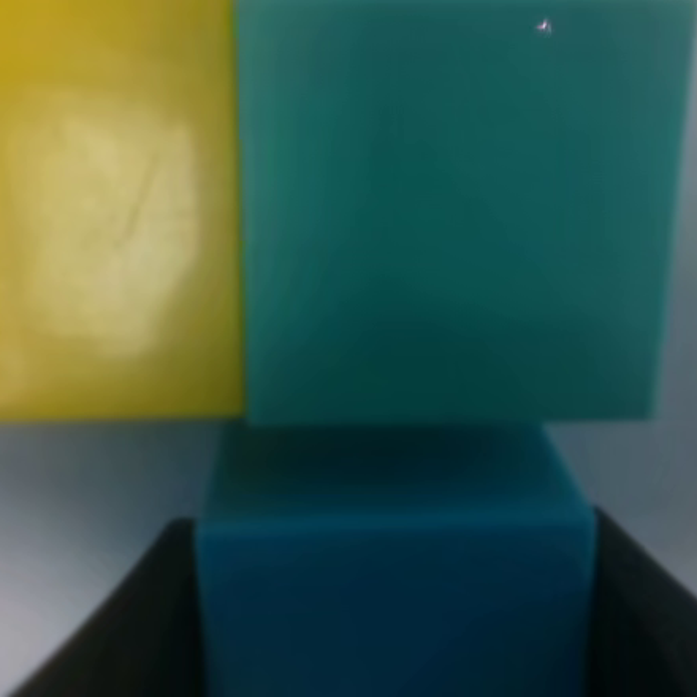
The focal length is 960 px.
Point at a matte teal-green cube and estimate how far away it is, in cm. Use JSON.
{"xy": [460, 206], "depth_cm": 8.4}
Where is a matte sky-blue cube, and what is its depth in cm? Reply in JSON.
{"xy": [393, 563], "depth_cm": 10.0}
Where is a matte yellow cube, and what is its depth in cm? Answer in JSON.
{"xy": [34, 198], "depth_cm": 8.3}
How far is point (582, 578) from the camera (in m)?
0.10
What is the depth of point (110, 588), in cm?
13.7
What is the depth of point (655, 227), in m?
0.09
